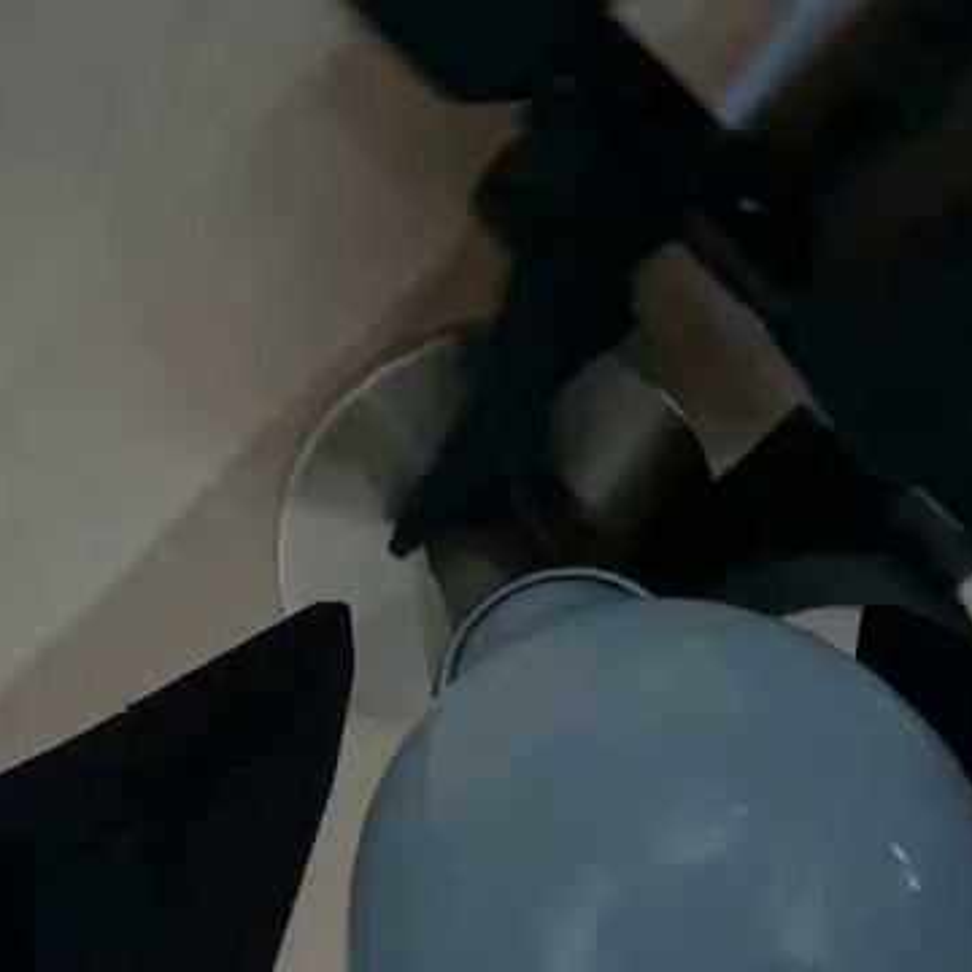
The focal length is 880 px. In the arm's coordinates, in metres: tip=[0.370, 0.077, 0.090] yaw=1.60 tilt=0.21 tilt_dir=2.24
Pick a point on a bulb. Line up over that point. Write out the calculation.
Bulb: pixel (687, 787)
Where the gripper would land: (597, 639)
Offset right in the picture ≈ -0.005 m (measured parallel to the ground, though from here the point appears right of the landing spot)
Offset up in the picture ≈ 0.006 m (measured parallel to the ground, though from here the point appears below the landing spot)
Picture right, in the arm's axes = (cos(yaw), sin(yaw)) = (cos(1.60), sin(1.60)) = (-0.029, 1.000)
Picture up, in the arm's axes = (-sin(yaw), cos(yaw)) = (-1.000, -0.029)
Move = offset right × picture right + offset up × picture up = -0.005 × (-0.029, 1.000) + 0.006 × (-1.000, -0.029) = (-0.006, -0.005) m
Target = tip + move = (0.370, 0.077) + (-0.006, -0.005) = (0.364, 0.072) m
Length of the move = √((-0.006)² + (-0.005)²) = 0.008 m
Lined up already (within 0.02 m)? 0.008 < 0.02, so yes
